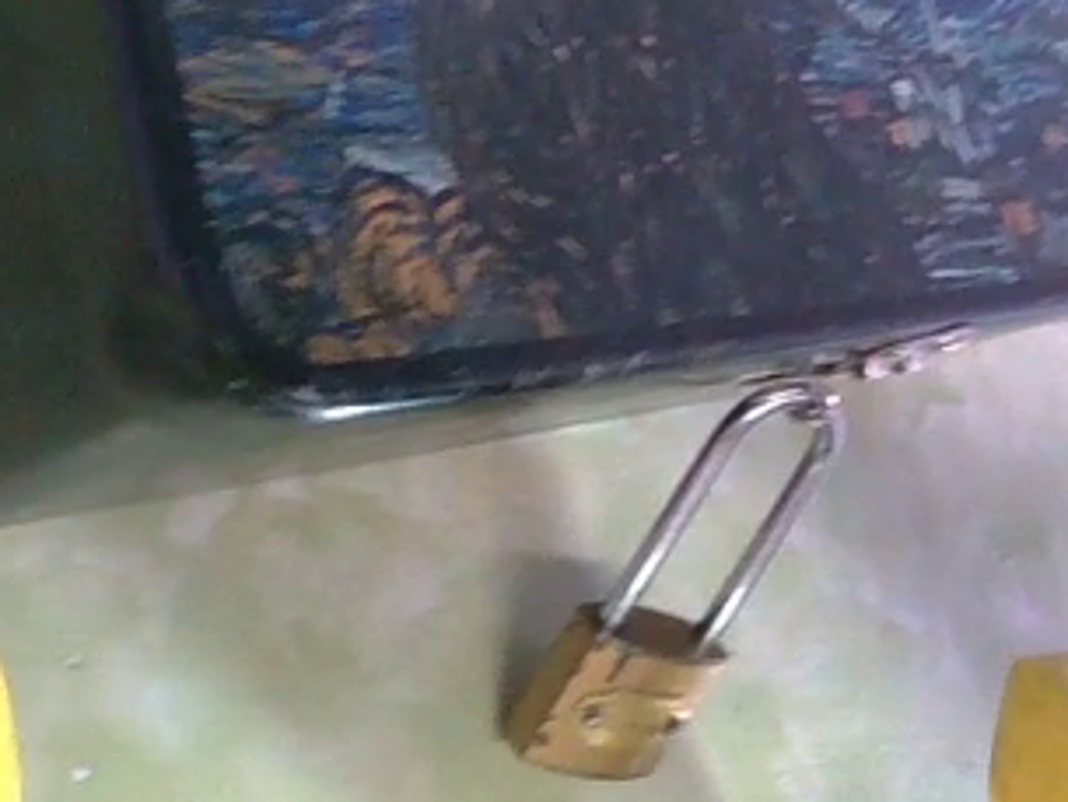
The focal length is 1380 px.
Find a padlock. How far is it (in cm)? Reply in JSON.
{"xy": [632, 667], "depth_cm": 21.3}
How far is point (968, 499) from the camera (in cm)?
33.4
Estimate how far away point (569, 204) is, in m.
0.145
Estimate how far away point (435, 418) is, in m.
0.144
